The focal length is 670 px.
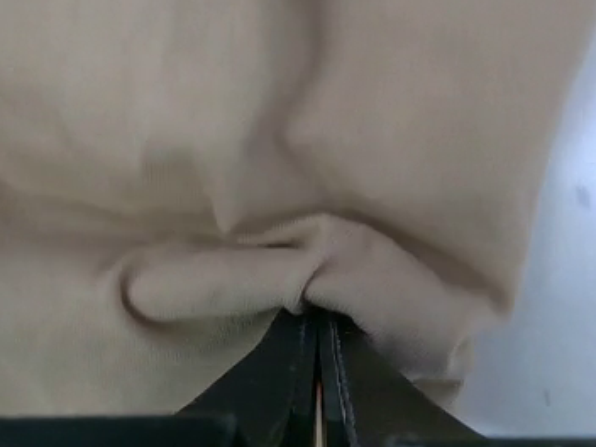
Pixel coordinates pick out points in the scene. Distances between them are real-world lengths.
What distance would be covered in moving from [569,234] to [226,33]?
0.253ft

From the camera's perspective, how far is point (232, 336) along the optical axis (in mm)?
143

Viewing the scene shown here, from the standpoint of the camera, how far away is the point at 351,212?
12.8 cm

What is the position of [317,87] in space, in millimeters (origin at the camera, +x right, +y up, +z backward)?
(4, 25, -125)

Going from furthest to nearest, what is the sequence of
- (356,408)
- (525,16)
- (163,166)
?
(163,166)
(525,16)
(356,408)

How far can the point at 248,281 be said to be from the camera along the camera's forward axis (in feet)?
0.426

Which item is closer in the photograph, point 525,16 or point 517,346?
point 525,16

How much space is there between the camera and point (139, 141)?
133mm

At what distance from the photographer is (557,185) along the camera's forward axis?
0.417 ft

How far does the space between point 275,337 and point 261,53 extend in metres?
0.052

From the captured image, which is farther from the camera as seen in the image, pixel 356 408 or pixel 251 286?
pixel 251 286

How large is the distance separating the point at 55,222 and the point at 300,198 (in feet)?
0.179

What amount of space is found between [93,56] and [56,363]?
0.215 feet

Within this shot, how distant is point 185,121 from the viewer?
128 millimetres

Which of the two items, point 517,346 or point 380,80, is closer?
point 380,80

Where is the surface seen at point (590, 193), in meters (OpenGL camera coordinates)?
(0.056, 0.006, -0.126)

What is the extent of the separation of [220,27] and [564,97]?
0.207ft

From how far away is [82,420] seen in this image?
3.5 cm

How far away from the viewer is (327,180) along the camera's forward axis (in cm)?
12.7

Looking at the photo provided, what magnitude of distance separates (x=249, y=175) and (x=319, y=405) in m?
0.053

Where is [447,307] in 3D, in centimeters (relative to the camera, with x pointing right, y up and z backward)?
(2.9, -1.6, -12.8)

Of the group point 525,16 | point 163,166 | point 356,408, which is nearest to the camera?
point 356,408

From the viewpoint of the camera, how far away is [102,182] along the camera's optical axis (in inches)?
5.50
